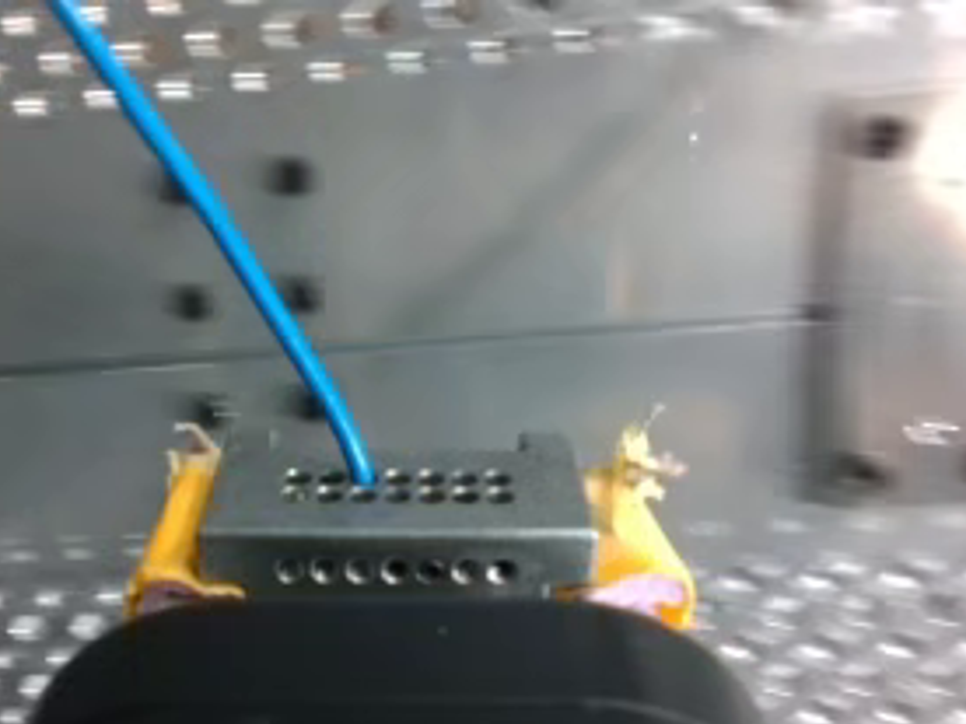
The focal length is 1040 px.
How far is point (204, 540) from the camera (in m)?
0.11
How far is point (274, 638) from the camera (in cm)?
8.2
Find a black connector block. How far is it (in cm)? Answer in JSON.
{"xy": [355, 543], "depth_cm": 11.2}
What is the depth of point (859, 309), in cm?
25.3
